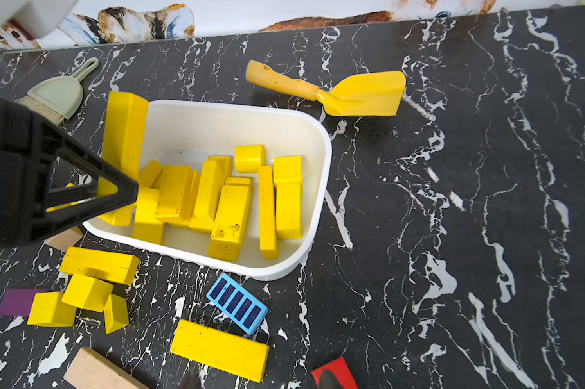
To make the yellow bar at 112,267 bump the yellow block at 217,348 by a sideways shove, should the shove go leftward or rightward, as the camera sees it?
Rightward.

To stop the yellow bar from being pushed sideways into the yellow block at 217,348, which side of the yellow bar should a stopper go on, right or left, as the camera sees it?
Right.

